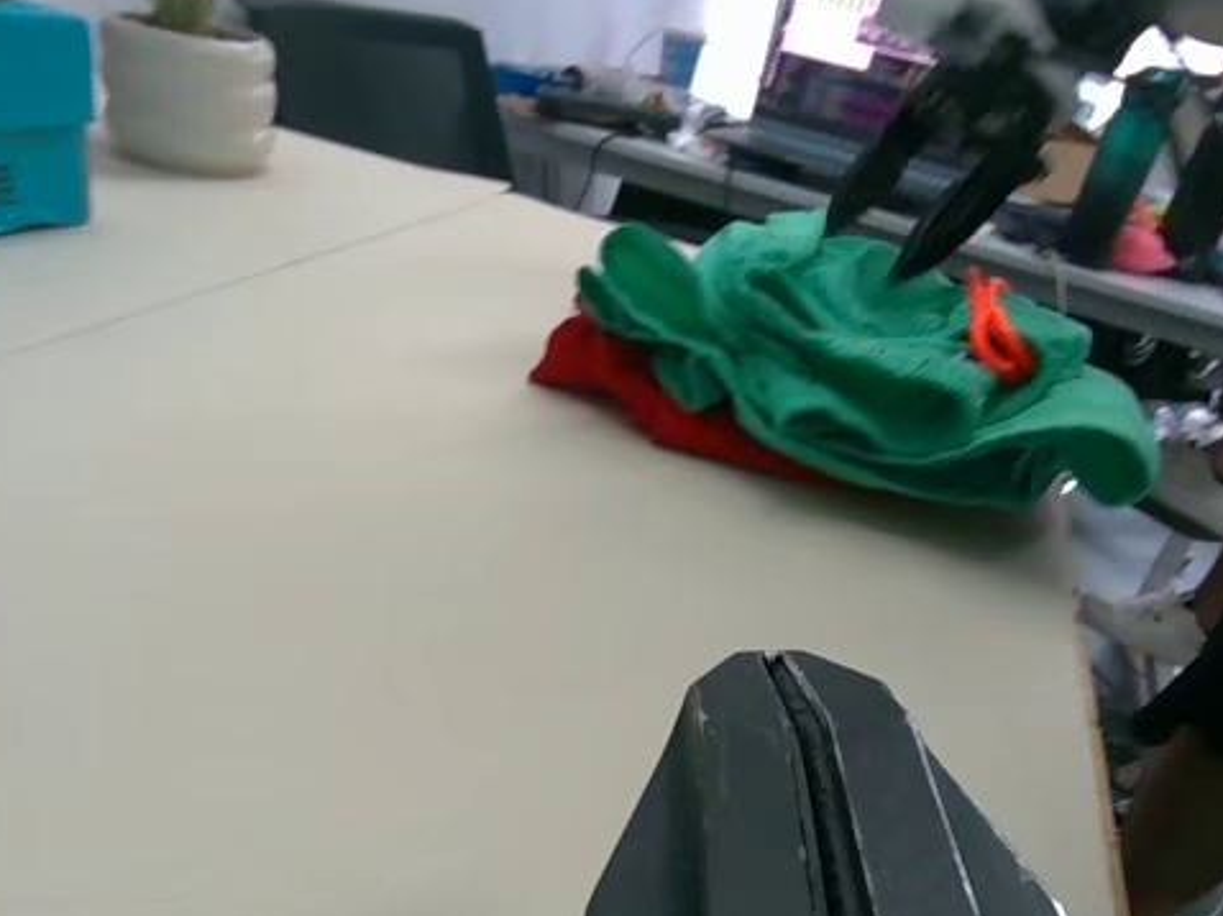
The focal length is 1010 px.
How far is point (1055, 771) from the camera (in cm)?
28.7
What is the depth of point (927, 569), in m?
0.373
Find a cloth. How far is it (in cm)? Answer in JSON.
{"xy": [848, 367], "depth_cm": 40.1}
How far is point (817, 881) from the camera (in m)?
0.064
